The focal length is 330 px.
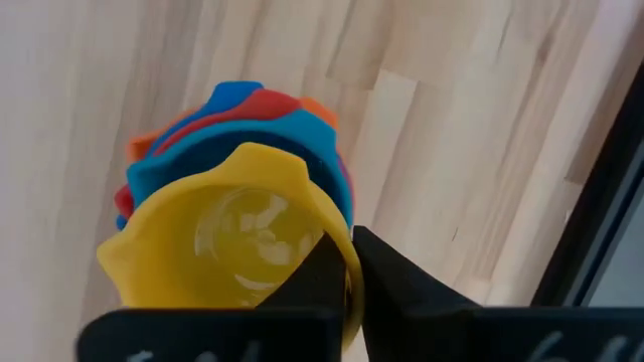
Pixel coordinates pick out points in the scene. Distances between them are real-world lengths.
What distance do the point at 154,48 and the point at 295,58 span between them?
67mm

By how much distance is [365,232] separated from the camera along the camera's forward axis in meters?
0.100

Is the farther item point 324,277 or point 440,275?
point 440,275

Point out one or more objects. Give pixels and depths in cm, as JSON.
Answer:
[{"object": "yellow cup", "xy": [216, 246], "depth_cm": 11.6}]

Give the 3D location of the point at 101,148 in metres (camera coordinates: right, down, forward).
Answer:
(-0.108, -0.017, 0.160)

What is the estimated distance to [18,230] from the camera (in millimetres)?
163

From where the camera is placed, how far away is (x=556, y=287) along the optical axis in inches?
8.54

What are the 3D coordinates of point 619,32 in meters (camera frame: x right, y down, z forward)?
(0.174, -0.087, 0.187)

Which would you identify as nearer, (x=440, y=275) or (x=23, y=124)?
(x=23, y=124)

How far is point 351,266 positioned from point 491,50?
0.524 feet

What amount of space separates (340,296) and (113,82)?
0.154 metres

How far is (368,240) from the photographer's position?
0.092 metres

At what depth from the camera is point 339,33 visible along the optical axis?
164mm

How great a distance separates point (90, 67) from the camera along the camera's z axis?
0.495ft

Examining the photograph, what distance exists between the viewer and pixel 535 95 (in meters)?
0.188

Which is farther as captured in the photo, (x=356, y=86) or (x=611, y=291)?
(x=611, y=291)

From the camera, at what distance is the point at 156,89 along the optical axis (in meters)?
0.157

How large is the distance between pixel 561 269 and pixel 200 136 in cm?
24.1
